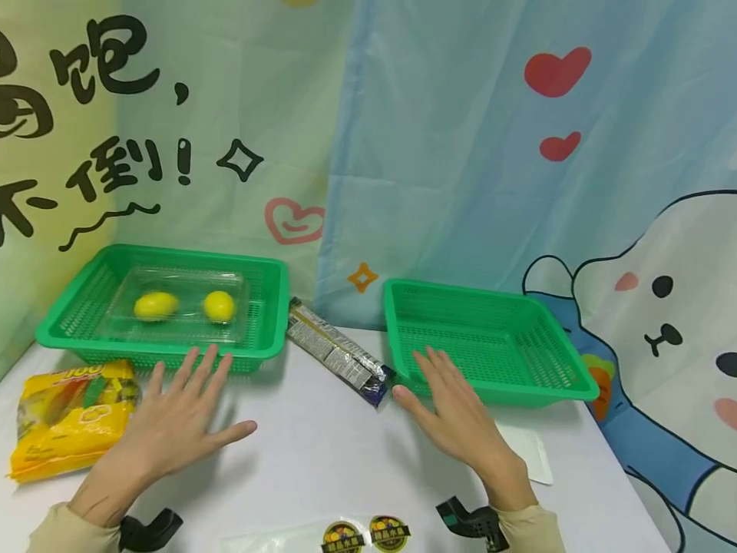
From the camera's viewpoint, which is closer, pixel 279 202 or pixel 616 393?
pixel 279 202

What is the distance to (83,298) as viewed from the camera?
1.873ft

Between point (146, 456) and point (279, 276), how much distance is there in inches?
15.95

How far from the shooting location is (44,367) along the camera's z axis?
0.550 metres

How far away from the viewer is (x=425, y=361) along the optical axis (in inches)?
21.38

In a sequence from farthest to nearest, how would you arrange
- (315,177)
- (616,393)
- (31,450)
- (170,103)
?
(616,393) → (315,177) → (170,103) → (31,450)

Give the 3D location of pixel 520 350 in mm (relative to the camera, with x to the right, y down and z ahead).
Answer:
(311, 170, 816)

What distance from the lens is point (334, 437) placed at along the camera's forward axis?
0.577m

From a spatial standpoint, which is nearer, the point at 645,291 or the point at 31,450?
the point at 31,450

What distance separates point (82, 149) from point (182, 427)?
42.9 cm

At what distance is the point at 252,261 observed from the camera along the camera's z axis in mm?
722

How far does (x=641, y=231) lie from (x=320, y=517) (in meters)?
0.661

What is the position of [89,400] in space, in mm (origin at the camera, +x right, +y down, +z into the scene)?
(-370, 183, 471)

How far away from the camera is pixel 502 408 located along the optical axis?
0.754 meters

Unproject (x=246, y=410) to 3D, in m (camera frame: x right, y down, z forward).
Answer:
(-0.192, 0.235, 0.582)

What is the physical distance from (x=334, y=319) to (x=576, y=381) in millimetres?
457

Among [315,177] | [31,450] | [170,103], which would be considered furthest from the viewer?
[315,177]

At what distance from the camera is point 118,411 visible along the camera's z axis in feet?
1.545

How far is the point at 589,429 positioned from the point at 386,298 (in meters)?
0.435

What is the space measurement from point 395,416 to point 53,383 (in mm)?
506

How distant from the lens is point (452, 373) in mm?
533

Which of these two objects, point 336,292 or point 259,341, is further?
point 336,292

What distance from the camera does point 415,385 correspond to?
1.965 ft
